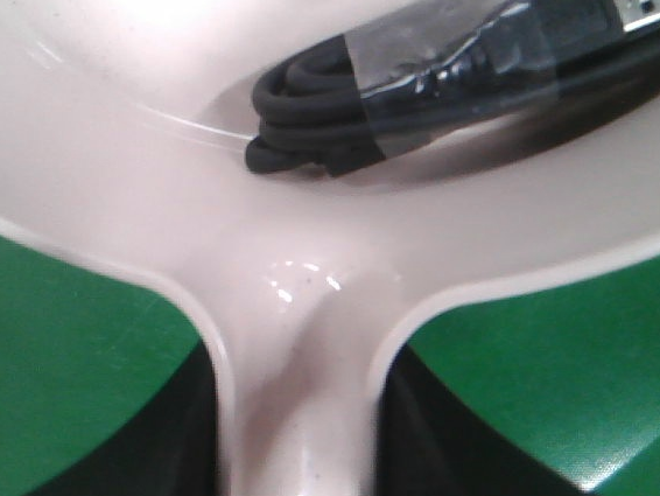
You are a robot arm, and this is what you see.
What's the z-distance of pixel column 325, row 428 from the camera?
Somewhere near 92 millimeters.
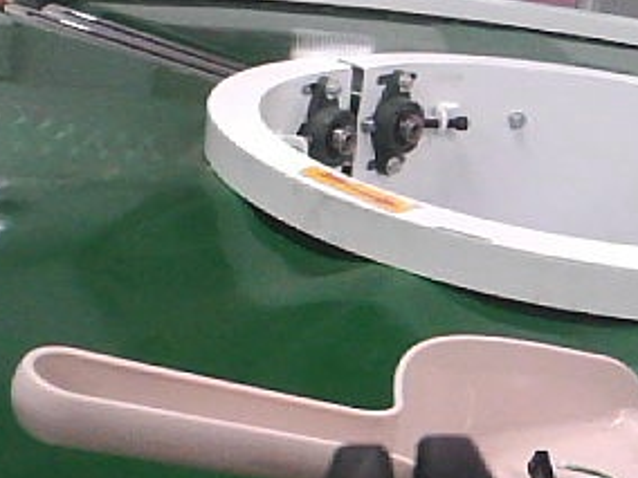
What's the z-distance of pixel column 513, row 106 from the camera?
Somewhere near 1172 millimeters.
